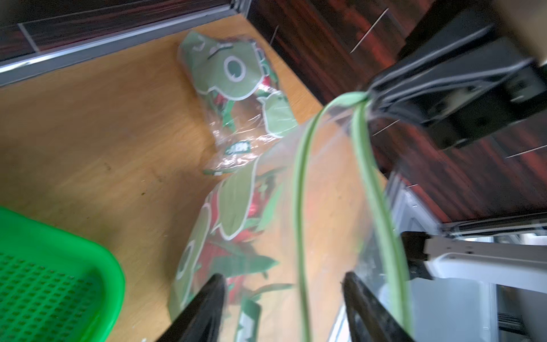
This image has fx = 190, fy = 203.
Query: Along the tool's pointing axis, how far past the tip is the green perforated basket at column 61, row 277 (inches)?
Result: 4.3 inches
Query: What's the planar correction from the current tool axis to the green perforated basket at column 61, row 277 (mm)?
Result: left by 294 millimetres, then down by 144 millimetres
